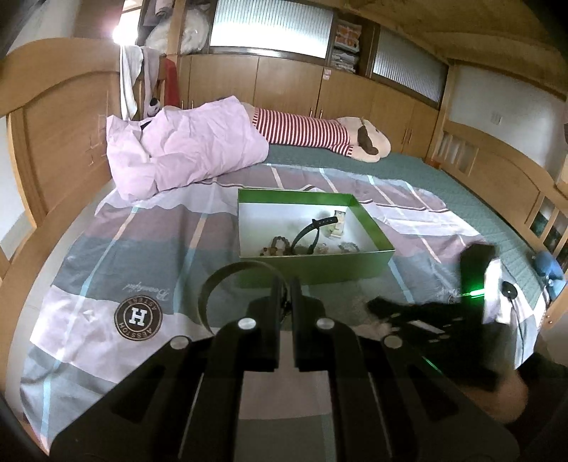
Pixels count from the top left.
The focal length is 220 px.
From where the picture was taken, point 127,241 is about 36.7 cm away.
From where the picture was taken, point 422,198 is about 77.4 cm away.
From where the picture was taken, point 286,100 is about 113.5 cm away.
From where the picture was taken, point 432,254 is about 48.2 cm away.
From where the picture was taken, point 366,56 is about 109.2 cm away.
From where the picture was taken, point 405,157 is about 136.0 cm away.
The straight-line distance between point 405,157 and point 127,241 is 164.9 cm.
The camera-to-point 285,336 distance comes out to 22.6 cm.
